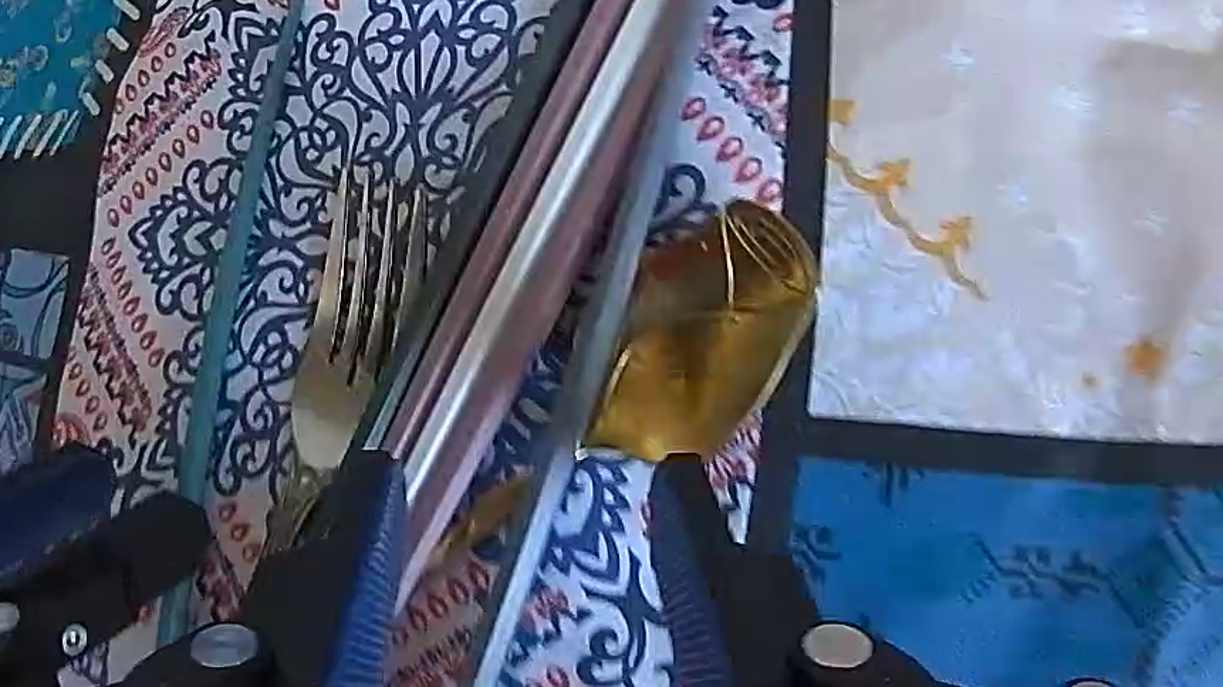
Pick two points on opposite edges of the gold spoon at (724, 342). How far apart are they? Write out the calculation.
Real span ≈ 2.8 cm
Opposite edges: (628, 312), (789, 363)
Span in the image = √((789 − 628)² + (363 − 312)²) = 169 px
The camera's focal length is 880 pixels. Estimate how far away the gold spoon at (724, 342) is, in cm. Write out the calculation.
Depth = focal length × real span ÷ span in the image = 880 × 2.8 ÷ 169 = 14.6 cm
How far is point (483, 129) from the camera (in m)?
0.17
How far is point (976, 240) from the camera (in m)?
0.13
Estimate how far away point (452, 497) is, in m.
0.15
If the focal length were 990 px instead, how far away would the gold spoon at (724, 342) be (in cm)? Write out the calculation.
Depth = focal length × real span ÷ span in the image = 990 × 2.8 ÷ 169 = 16.4 cm
